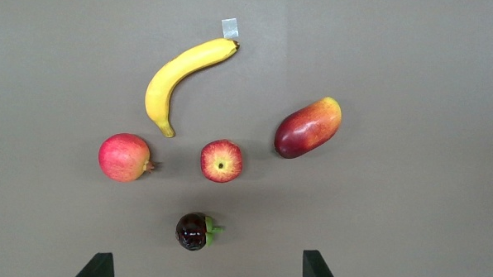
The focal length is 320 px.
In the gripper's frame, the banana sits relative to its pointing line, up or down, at one hundred sixty-five millimetres up.
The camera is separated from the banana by four hundred eighty-nine millimetres.
